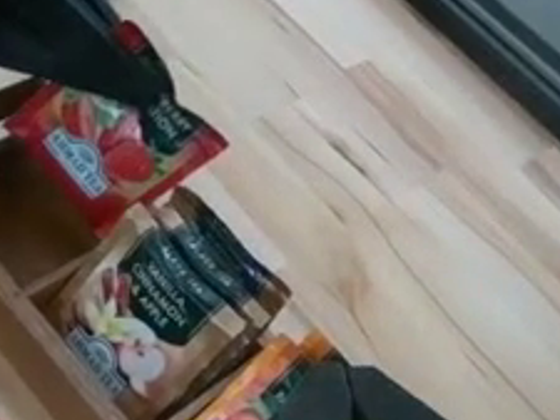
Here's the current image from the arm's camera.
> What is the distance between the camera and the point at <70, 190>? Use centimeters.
34.5 centimeters
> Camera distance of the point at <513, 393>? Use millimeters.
408 millimeters
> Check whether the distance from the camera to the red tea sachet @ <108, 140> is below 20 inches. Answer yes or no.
yes
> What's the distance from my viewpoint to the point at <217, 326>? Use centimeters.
30.7 centimeters
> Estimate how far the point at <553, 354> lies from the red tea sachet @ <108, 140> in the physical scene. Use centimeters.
26.0 centimeters
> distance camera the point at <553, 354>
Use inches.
16.9 inches
